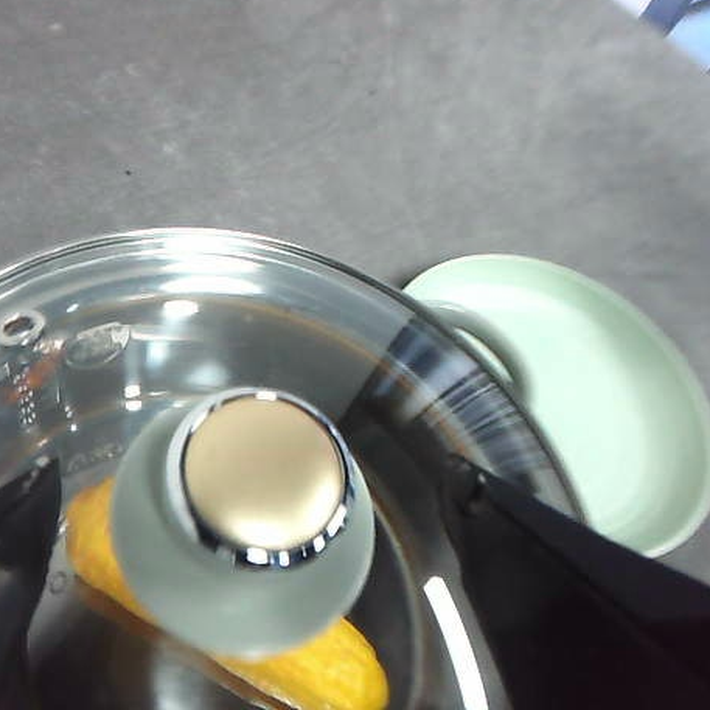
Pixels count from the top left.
**If the image is given a quarter turn counterclockwise, would the corn at (x=331, y=671) end up above or below the lid at (x=62, y=359)?
Options: below | above**
above

**Which side of the corn at (x=331, y=671) is the inner side, facing the lid at (x=62, y=359), in the image, right or left?
Options: left | right**
left

